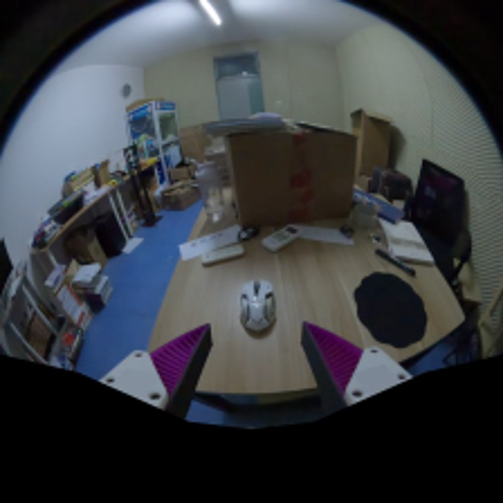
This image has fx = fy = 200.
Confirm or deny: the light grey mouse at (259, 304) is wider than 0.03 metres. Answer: yes
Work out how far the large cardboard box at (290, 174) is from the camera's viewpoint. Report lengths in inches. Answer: 21.7 inches
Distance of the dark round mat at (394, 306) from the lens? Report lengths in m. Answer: 0.343 metres
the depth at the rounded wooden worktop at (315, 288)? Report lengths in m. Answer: 0.425 metres
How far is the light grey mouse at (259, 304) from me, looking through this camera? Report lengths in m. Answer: 0.358 metres
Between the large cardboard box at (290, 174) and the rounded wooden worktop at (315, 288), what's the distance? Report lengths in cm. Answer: 34.2 centimetres
